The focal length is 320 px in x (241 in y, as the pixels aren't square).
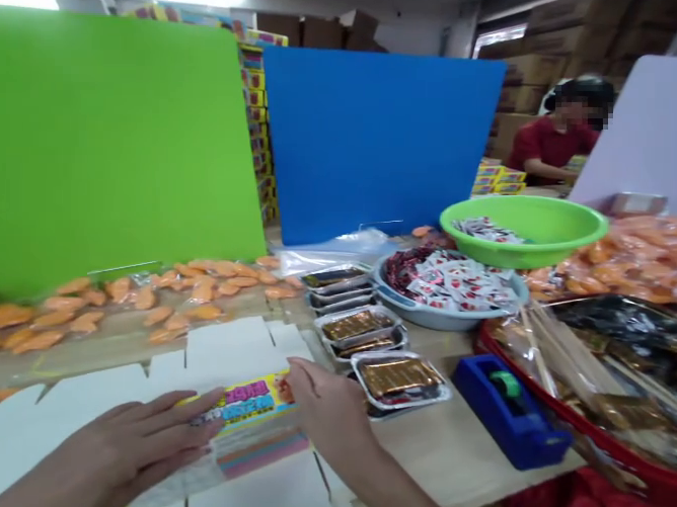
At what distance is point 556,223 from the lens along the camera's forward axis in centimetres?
79.5

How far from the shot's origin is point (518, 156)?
1903 mm

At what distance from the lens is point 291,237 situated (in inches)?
36.53

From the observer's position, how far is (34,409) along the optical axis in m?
0.406

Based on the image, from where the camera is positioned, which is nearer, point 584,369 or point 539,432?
point 539,432

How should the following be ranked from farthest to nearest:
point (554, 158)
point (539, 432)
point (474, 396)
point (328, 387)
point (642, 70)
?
1. point (554, 158)
2. point (642, 70)
3. point (474, 396)
4. point (539, 432)
5. point (328, 387)

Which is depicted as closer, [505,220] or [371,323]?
[371,323]

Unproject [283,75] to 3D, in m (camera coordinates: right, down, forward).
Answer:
(-0.114, -0.482, 0.641)

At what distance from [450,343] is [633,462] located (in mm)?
271

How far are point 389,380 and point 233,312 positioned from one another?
354mm

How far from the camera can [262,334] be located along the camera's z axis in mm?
546

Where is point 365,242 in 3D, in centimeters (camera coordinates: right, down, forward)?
(7.8, -4.3, 95.7)

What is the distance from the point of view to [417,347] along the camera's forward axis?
56.4cm

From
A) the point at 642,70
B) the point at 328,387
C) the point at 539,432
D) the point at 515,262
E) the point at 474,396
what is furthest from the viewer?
the point at 642,70

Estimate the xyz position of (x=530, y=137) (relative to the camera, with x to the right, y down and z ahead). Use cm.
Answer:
(101.9, -81.9, 171.0)

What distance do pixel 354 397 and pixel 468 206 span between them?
0.682 m

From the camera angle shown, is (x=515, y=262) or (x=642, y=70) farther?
(x=642, y=70)

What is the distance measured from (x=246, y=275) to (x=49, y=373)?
1.269 feet

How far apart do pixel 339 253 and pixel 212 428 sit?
27.33 inches

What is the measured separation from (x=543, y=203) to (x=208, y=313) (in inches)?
33.30

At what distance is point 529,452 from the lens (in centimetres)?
36.5

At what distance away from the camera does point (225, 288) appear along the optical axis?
27.05 inches

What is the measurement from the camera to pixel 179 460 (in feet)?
0.799
